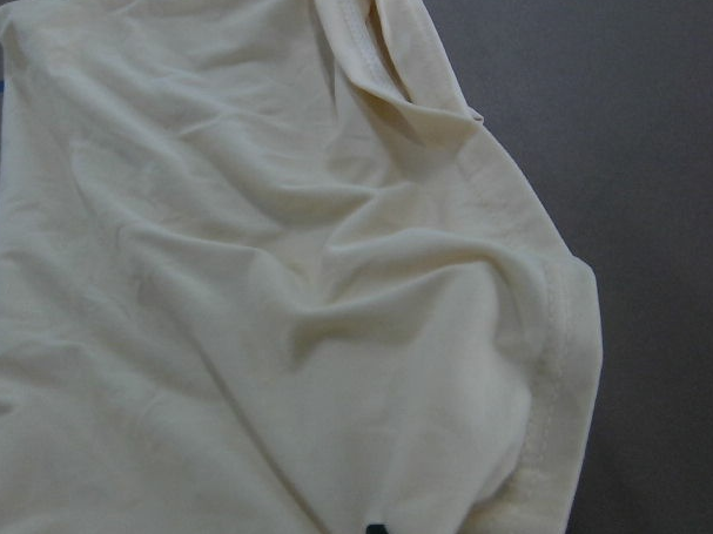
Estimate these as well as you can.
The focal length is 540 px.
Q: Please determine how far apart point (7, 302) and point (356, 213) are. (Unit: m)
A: 0.182
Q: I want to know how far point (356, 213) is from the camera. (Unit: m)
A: 0.257
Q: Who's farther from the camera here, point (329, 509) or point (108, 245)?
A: point (108, 245)
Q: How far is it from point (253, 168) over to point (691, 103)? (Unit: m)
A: 0.214
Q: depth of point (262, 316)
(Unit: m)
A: 0.245
